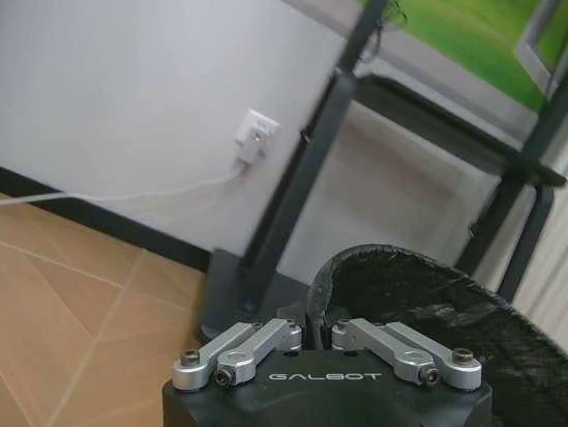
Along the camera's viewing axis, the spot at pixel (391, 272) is 30 cm out.
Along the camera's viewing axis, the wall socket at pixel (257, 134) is 100 cm out.
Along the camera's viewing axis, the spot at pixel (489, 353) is 28 cm out.
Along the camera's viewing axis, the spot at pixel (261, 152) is 103 cm out.
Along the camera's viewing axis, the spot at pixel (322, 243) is 112 cm out.
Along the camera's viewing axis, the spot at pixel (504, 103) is 110 cm out.
